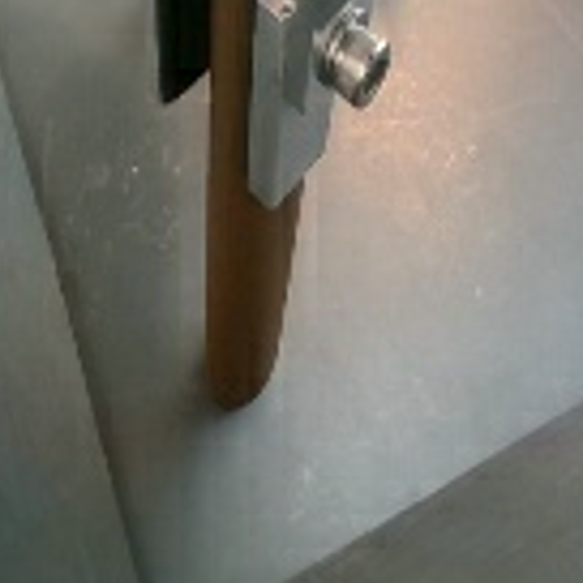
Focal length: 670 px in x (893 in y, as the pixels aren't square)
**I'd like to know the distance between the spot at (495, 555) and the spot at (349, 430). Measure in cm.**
Looks like 5.7 cm.

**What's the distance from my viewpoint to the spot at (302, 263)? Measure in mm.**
Depth: 253 mm.

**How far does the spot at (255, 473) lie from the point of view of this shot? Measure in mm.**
Roughly 219 mm from the viewpoint.

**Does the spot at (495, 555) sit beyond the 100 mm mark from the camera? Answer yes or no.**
yes

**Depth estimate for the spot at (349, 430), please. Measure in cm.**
It's 23.0 cm away.

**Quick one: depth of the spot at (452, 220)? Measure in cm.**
Around 27.1 cm.

